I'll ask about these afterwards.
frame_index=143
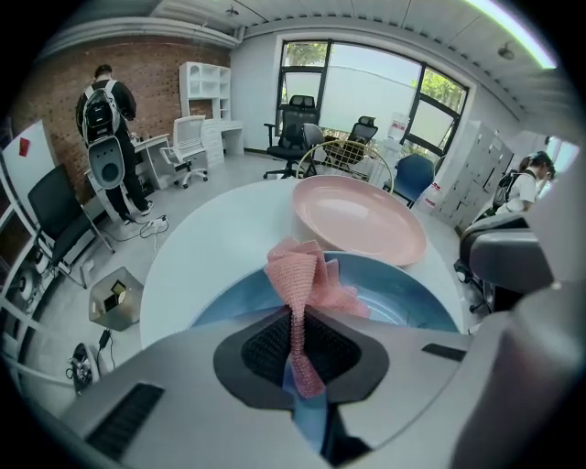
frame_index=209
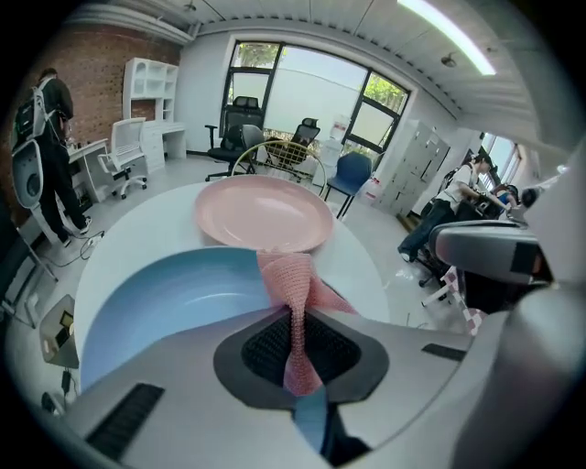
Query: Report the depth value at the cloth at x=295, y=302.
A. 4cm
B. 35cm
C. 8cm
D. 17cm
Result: C.
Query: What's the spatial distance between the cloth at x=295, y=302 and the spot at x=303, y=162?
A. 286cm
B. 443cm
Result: A.
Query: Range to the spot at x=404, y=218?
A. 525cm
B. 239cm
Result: B.
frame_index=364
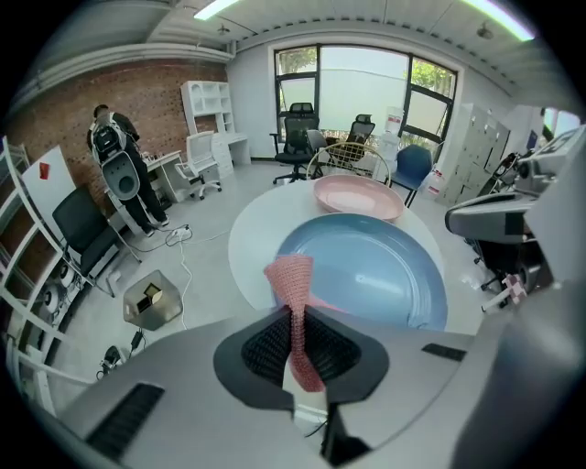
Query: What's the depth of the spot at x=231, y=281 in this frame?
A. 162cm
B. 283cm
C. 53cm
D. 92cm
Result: D.
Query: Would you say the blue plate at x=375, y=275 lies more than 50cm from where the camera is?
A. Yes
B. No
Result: B.
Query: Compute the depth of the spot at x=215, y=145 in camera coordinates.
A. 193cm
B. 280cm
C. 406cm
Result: A.
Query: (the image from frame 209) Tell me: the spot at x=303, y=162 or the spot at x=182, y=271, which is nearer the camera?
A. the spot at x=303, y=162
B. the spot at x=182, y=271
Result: B.
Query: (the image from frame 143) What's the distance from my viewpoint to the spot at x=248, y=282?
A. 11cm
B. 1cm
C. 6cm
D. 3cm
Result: A.
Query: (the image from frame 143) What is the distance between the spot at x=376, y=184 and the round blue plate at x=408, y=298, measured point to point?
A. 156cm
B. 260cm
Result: B.
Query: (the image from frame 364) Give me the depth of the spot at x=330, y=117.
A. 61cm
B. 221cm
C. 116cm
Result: B.
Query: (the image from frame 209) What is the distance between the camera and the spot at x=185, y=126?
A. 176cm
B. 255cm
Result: A.
